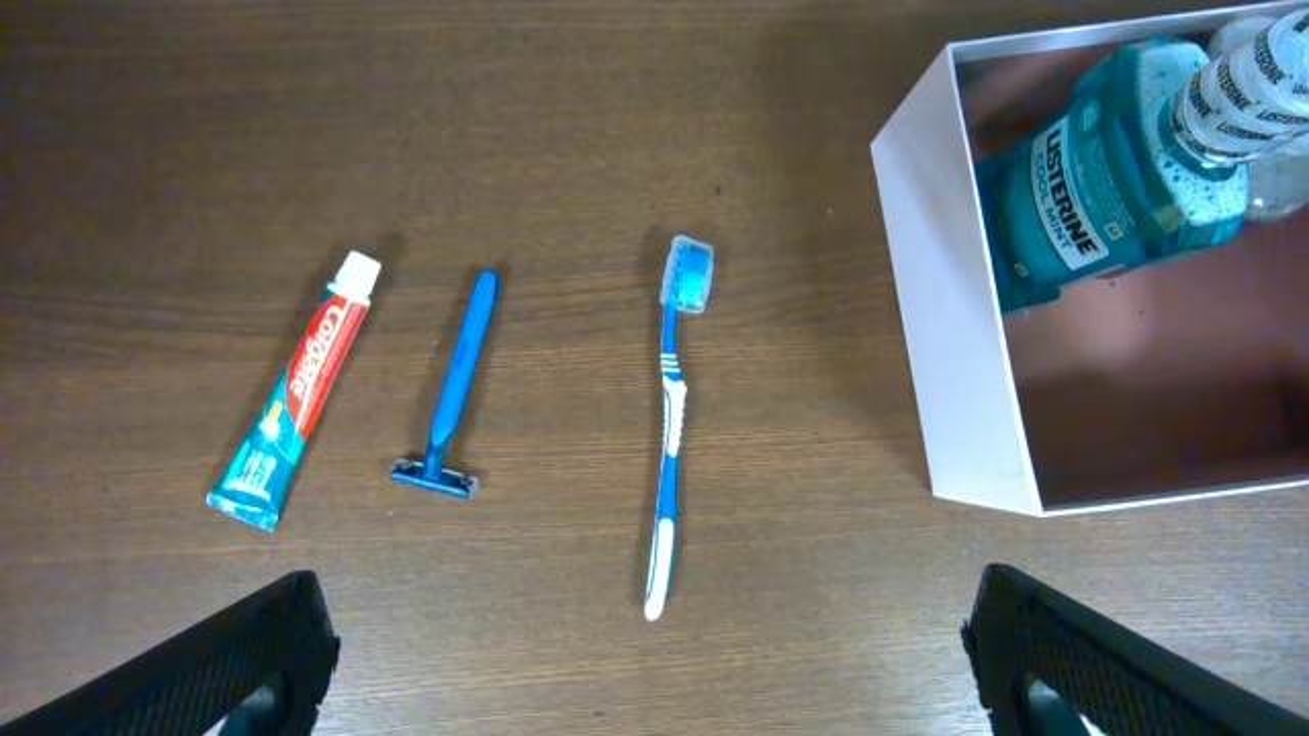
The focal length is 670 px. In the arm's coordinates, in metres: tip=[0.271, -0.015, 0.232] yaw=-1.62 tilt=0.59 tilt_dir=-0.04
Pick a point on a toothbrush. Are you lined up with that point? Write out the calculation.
Toothbrush: pixel (688, 272)
Where the gripper would land: (654, 501)
Gap right in the picture ~ 0.015 m
Gap up in the picture ~ 0.113 m
Picture right, in the arm's axes = (cos(yaw), sin(yaw)) = (cos(-1.62), sin(-1.62)) = (-0.049, -0.999)
Picture up, in the arm's axes = (-sin(yaw), cos(yaw)) = (0.999, -0.049)
Move = gap right * picture right + gap up * picture up = 0.015 * (-0.049, -0.999) + 0.113 * (0.999, -0.049) = (0.112, -0.021) m
New position = tip + move = (0.271, -0.015) + (0.112, -0.021) = (0.383, -0.036) m
Length of the move = sqrt(0.112**2 + (-0.021)**2) = 0.114 m
Lined up (within 0.02 m)? 0.114 >= 0.02, so no
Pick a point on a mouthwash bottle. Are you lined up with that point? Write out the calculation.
Mouthwash bottle: pixel (1115, 195)
Where the gripper would land: (654, 501)
Gap right in the picture ~ 0.159 m
Gap up in the picture ~ 0.113 m
Picture right, in the arm's axes = (cos(yaw), sin(yaw)) = (cos(-1.62), sin(-1.62)) = (-0.049, -0.999)
Picture up, in the arm's axes = (-sin(yaw), cos(yaw)) = (0.999, -0.049)
Move = gap right * picture right + gap up * picture up = 0.159 * (-0.049, -0.999) + 0.113 * (0.999, -0.049) = (0.105, -0.164) m
New position = tip + move = (0.271, -0.015) + (0.105, -0.164) = (0.376, -0.179) m
Length of the move = sqrt(0.105**2 + (-0.164)**2) = 0.195 m
Lined up (within 0.02 m)? 0.195 >= 0.02, so no
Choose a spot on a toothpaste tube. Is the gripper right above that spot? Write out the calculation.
Toothpaste tube: pixel (248, 493)
Where the gripper would land: (654, 501)
Gap right in the picture ~ -0.197 m
Gap up in the picture ~ 0.001 m
Picture right, in the arm's axes = (cos(yaw), sin(yaw)) = (cos(-1.62), sin(-1.62)) = (-0.049, -0.999)
Picture up, in the arm's axes = (-sin(yaw), cos(yaw)) = (0.999, -0.049)
Move = gap right * picture right + gap up * picture up = -0.197 * (-0.049, -0.999) + 0.001 * (0.999, -0.049) = (0.011, 0.197) m
New position = tip + move = (0.271, -0.015) + (0.011, 0.197) = (0.282, 0.182) m
Length of the move = sqrt(0.011**2 + 0.197**2) = 0.197 m
Lined up (within 0.02 m)? 0.197 >= 0.02, so no
